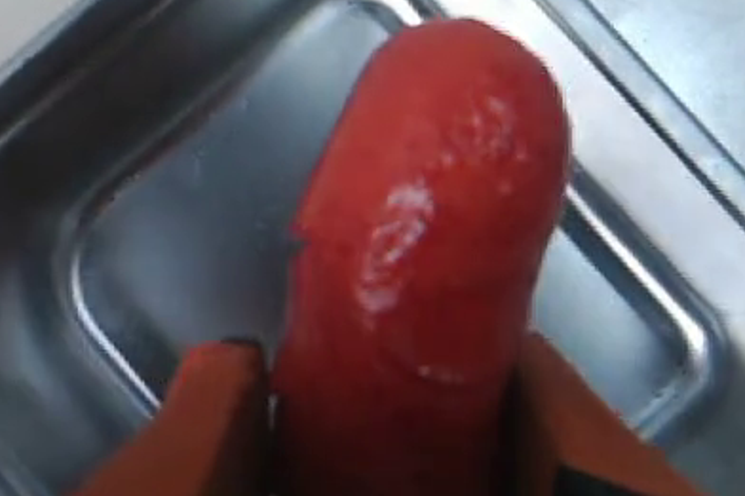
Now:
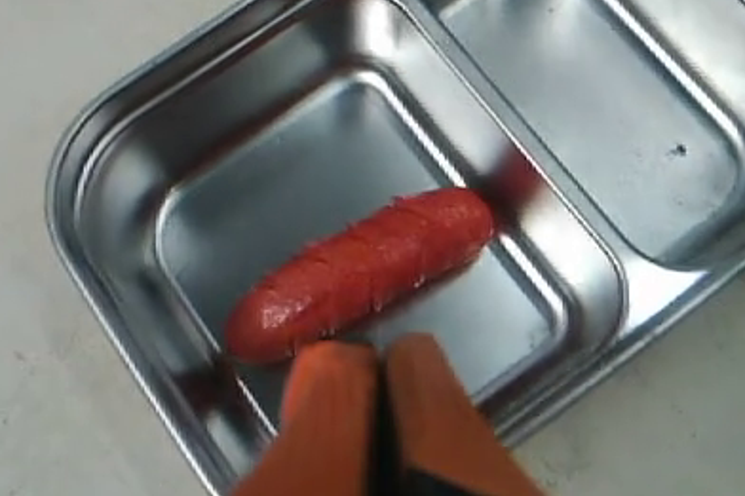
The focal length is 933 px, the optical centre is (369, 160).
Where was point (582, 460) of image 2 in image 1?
out of view
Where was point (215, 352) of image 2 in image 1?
hidden
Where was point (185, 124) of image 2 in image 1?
[96, 121]
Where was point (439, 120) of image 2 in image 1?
hidden
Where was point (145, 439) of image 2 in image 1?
out of view
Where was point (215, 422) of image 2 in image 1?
out of view
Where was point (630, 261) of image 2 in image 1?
out of view
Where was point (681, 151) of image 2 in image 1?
out of view
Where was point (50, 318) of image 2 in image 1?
out of view
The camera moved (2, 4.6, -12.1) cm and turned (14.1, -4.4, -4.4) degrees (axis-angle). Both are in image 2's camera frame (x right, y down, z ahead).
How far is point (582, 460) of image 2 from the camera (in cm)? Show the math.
Same point in image 1: out of view, so can't triangulate
Estimated depth ≈ 29.8 cm
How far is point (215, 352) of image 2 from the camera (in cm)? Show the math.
Same point in image 1: hidden, so can't triangulate
Estimated depth ≈ 30.7 cm
